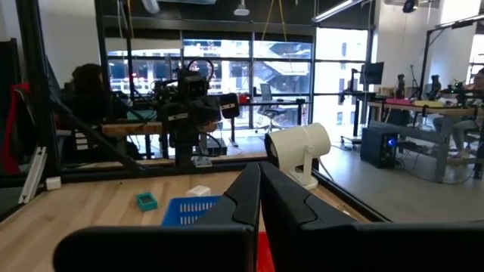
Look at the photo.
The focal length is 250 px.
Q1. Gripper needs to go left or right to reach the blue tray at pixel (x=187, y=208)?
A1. Left, as far as I can tell.

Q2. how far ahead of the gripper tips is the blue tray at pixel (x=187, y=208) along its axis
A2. 0.295 m.

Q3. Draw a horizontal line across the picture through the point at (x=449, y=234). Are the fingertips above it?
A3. Yes.

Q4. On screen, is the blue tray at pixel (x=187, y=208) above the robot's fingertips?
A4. No.

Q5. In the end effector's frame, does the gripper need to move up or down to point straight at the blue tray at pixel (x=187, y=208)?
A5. It's down in the gripper's frame.

